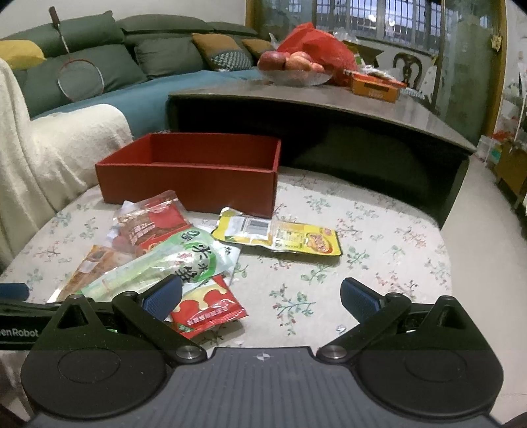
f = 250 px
If this photo were mirrored side-to-side, on which side of centre would the green cushion at <116, 66> be: right or left?

right

Which border of the frame, right or left, lies nearest the green cushion at <116, 66>?

left

